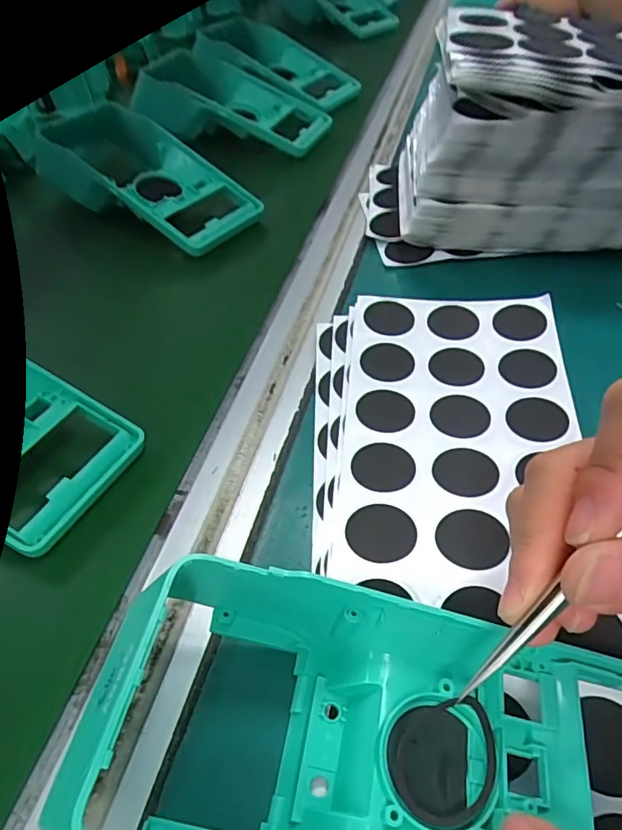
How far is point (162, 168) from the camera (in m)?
0.382
